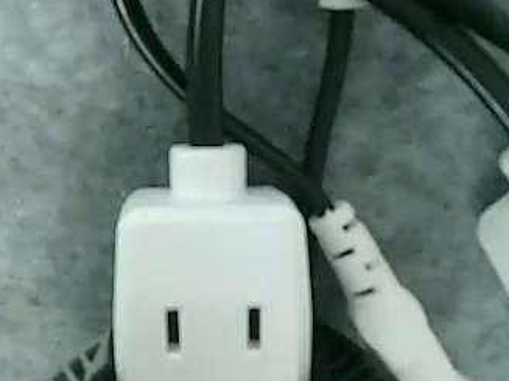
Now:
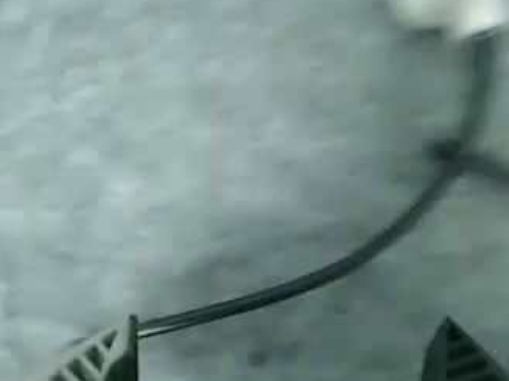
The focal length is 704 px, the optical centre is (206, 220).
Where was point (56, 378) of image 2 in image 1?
on the gripper
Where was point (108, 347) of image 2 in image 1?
on the gripper
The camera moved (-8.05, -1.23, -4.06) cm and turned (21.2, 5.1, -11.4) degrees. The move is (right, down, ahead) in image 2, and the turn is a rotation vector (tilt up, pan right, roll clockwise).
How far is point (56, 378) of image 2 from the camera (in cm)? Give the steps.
Same point in image 1: it moves with the camera, so can't triangulate
Estimated depth ≈ 10.5 cm
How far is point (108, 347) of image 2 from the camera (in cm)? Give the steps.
Same point in image 1: it moves with the camera, so can't triangulate
Estimated depth ≈ 11.4 cm
